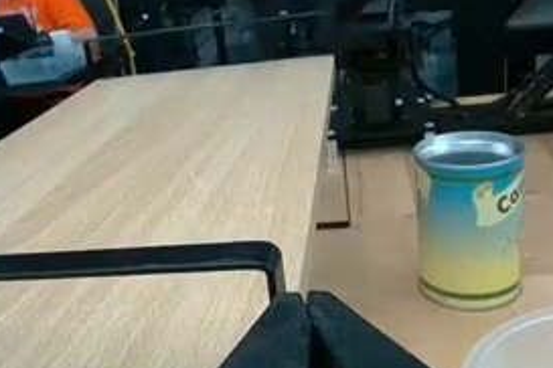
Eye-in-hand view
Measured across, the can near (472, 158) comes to 6.3cm.
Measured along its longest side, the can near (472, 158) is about 11.4cm.
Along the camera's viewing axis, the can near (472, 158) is 40.3cm out.
